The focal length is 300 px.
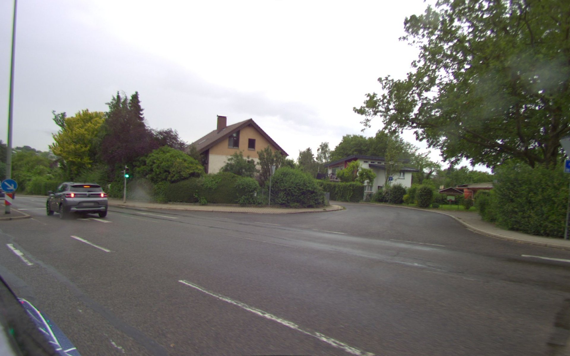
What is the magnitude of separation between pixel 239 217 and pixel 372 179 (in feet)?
81.9

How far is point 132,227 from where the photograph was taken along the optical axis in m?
10.4

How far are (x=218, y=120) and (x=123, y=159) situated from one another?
1669cm

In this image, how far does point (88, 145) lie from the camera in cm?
3713

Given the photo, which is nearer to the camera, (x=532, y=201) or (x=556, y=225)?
(x=556, y=225)

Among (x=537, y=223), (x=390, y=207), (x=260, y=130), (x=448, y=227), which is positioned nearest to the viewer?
(x=537, y=223)

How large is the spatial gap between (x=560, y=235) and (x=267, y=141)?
2914cm

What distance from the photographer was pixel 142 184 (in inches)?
987

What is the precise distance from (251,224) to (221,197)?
9.12 meters

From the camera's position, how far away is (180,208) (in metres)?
20.6

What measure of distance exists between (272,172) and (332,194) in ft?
52.9

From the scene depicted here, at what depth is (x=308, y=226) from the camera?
473 inches

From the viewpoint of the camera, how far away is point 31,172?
2619 inches

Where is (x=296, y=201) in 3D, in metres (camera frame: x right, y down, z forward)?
(1.17, 1.74, 21.74)

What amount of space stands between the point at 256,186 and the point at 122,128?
1731 centimetres

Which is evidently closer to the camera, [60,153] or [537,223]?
[537,223]

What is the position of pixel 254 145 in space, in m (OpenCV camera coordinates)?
(-3.43, -3.96, 38.56)

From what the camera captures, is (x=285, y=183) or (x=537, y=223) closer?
(x=537, y=223)

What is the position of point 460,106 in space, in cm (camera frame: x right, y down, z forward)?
(827, -318, 1360)

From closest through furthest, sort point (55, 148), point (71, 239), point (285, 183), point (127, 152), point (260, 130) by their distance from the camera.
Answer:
point (71, 239) → point (285, 183) → point (127, 152) → point (260, 130) → point (55, 148)

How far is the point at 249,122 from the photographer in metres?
34.9

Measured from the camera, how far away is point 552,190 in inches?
407

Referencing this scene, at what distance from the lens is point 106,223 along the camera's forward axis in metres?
11.6
